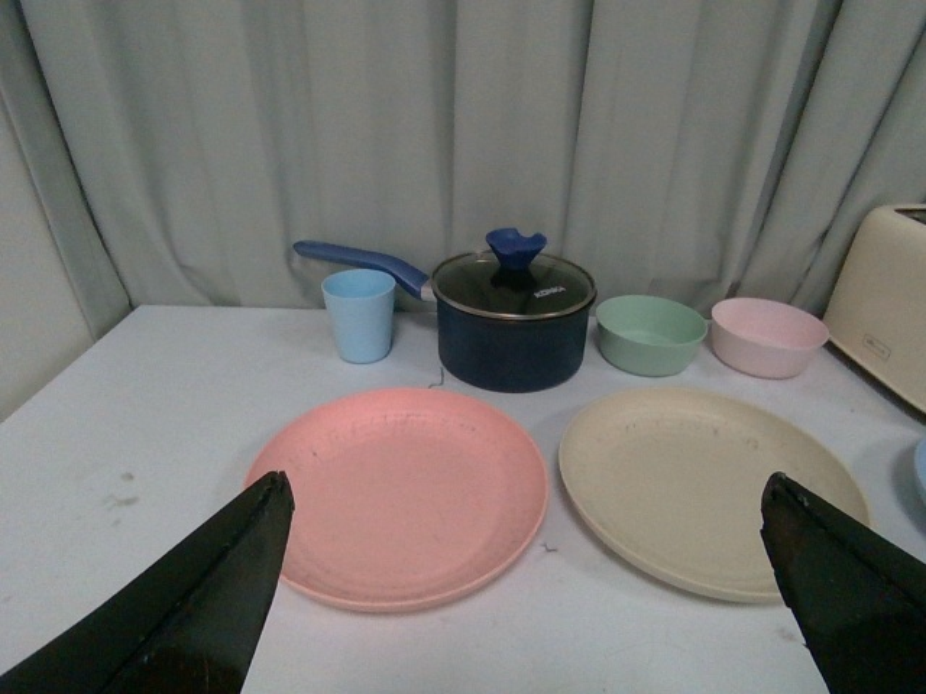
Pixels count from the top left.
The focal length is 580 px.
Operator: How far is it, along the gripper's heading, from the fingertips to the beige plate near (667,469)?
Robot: Around 29 centimetres
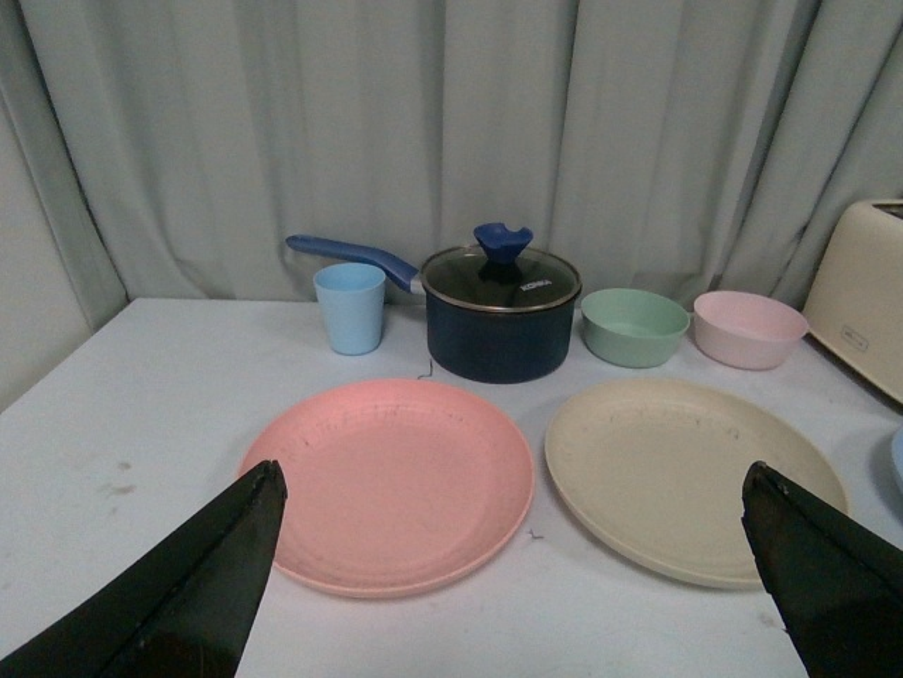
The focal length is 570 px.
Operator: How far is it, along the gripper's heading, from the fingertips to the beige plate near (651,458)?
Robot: Around 29 centimetres
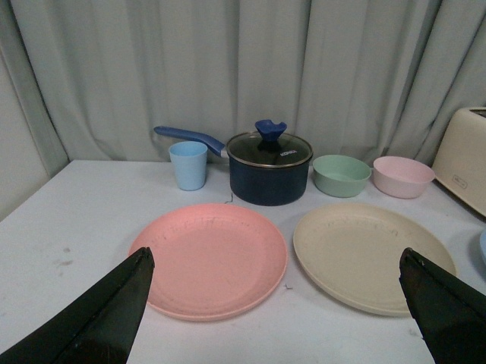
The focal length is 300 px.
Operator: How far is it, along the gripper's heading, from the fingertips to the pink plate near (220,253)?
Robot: Around 27 centimetres
